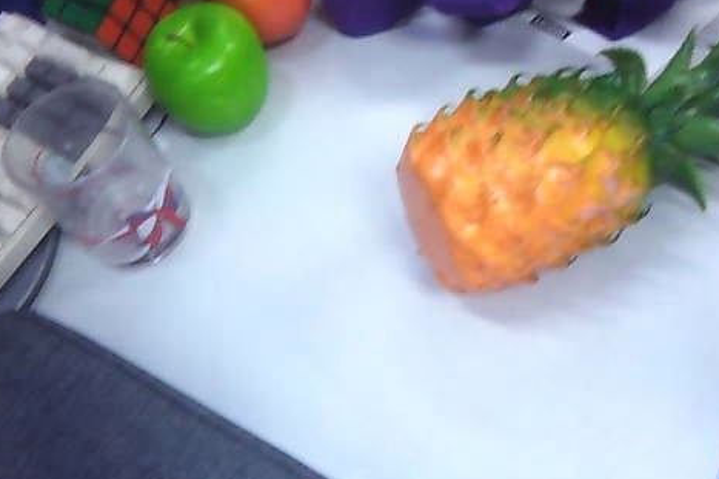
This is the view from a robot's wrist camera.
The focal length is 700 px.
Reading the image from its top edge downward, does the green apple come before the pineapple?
Yes.
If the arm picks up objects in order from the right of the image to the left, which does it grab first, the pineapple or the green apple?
The pineapple.
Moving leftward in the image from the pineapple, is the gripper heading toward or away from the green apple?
Toward.
